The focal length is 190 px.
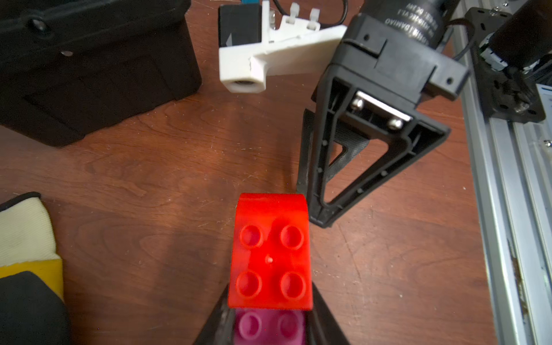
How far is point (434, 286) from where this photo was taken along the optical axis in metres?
0.188

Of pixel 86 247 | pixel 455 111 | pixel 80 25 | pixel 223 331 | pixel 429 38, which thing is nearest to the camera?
pixel 223 331

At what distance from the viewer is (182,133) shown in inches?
9.16

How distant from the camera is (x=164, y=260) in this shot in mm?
187

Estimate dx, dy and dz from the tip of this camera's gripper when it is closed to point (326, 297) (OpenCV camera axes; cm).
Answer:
(5.1, 5.5, 8.6)

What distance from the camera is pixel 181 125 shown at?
0.236 m

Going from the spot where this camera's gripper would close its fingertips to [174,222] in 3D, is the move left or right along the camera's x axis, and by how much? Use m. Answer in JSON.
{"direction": "left", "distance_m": 0.100}

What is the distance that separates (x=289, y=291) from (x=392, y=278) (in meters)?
0.175

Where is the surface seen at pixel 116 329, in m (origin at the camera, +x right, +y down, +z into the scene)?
(-0.134, 0.124, 0.167)

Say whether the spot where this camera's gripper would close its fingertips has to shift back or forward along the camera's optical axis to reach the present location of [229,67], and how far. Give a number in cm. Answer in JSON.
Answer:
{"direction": "forward", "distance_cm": 3.8}

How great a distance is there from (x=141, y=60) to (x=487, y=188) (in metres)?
0.391

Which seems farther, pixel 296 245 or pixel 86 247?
pixel 86 247

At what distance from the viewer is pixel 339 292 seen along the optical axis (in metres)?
0.183

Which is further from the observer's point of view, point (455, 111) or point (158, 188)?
point (455, 111)

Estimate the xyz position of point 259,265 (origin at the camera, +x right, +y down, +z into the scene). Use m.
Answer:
(-0.004, 0.030, 0.071)

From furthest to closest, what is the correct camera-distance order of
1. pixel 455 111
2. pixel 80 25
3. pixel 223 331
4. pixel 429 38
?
pixel 455 111, pixel 80 25, pixel 429 38, pixel 223 331

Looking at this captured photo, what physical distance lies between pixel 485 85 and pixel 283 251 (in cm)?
37.5

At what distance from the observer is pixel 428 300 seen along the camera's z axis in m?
0.184

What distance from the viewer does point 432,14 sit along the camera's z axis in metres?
0.108

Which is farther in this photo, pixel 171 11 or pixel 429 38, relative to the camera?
pixel 171 11

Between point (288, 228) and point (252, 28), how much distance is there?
0.130 meters

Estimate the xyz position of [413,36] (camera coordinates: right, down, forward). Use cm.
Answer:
(8.0, -7.4, 10.9)

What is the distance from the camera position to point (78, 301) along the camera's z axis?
0.172 m

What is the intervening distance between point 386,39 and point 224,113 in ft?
0.614

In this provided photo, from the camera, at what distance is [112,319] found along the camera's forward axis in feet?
0.555

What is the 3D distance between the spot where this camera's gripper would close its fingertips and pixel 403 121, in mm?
106

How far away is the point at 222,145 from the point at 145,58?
102 mm
